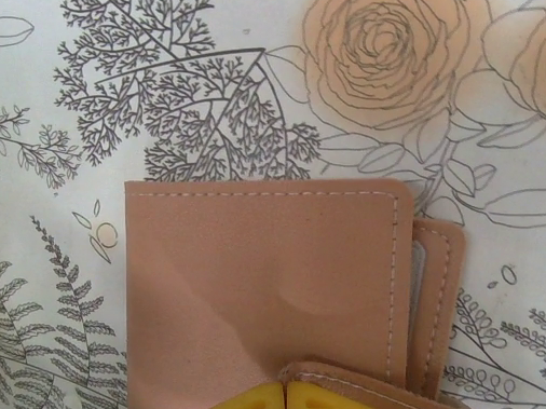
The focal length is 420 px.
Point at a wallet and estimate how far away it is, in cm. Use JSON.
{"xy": [315, 282], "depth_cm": 9.4}
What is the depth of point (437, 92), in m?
0.09
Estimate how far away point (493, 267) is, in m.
0.09
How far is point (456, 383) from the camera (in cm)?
10.0
